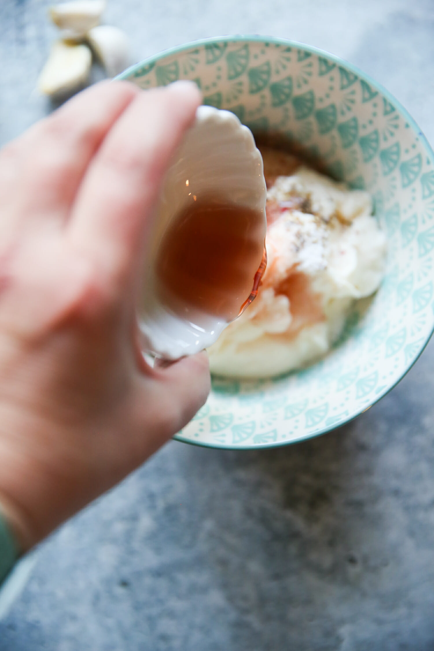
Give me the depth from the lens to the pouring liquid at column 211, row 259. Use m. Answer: Roughly 0.236 meters from the viewpoint.
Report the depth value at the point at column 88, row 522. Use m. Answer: Roughly 0.279 meters.
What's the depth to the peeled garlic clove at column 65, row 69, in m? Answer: Roughly 0.296 meters.
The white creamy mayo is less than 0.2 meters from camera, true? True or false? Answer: False
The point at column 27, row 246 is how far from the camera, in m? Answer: Somewhere near 0.153 meters.
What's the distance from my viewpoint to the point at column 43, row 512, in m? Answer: Roughly 0.154 meters from the viewpoint.
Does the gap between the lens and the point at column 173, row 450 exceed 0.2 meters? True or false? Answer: True
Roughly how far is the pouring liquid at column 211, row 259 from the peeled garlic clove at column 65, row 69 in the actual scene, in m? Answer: The distance is about 0.123 meters.
